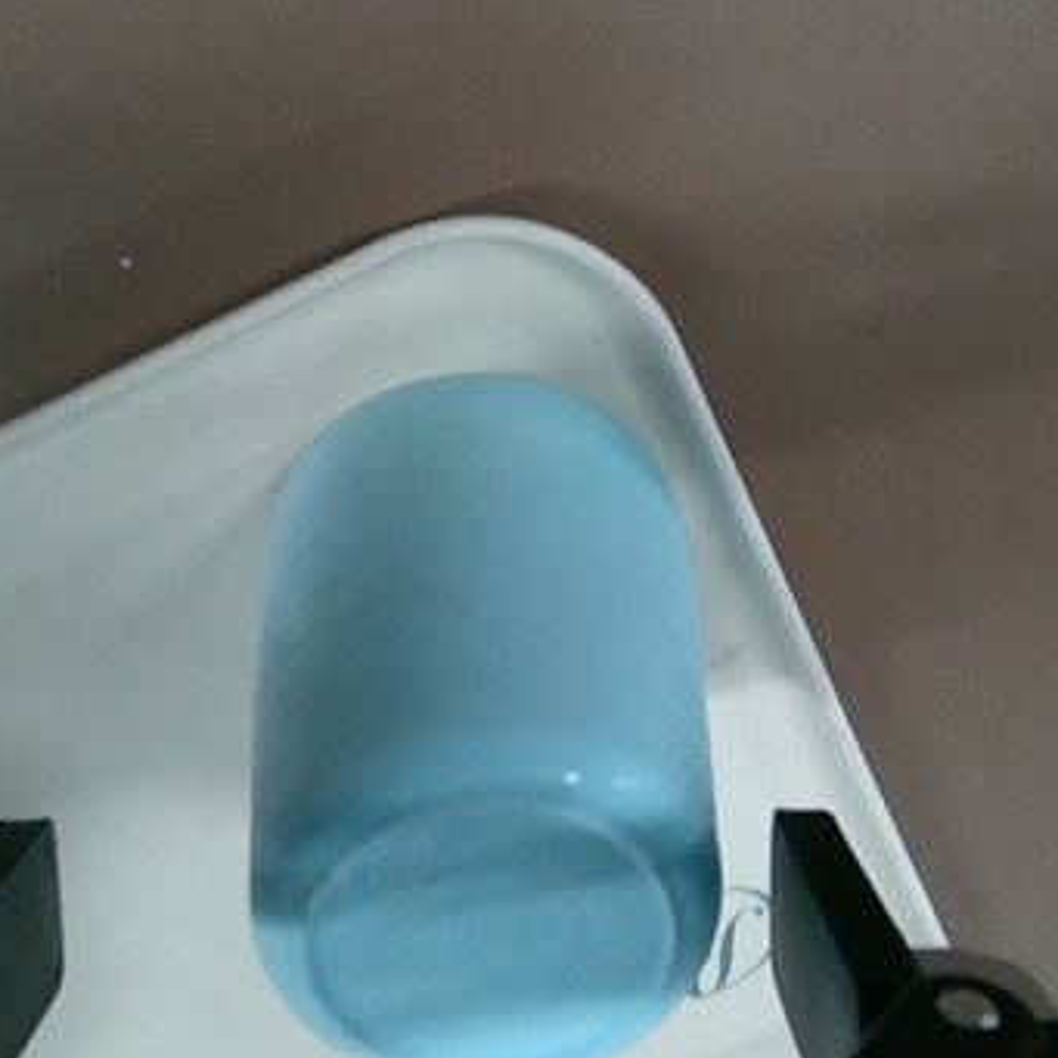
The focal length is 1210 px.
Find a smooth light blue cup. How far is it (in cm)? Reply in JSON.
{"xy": [482, 789], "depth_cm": 12.8}
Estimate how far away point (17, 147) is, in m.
0.185
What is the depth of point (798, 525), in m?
0.218
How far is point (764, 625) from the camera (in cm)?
22.3
